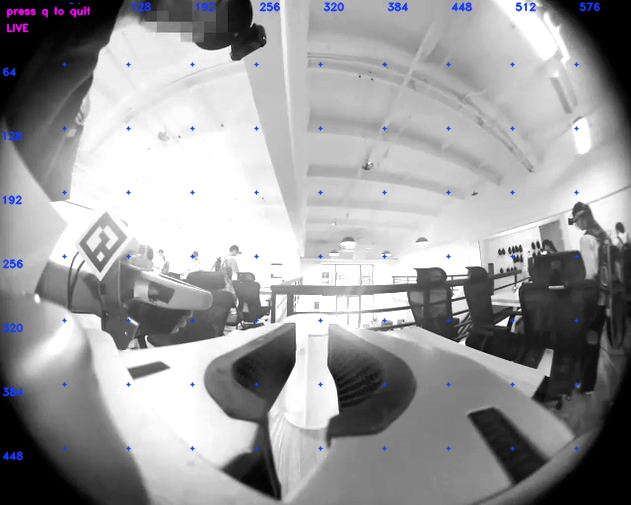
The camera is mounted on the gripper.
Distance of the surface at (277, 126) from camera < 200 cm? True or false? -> True.
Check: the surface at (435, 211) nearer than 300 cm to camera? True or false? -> False.
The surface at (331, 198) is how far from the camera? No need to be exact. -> 448 cm.
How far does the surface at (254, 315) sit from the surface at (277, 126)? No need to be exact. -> 237 cm.
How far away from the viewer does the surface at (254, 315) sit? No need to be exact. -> 210 cm.
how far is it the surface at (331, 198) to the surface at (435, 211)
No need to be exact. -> 402 cm.
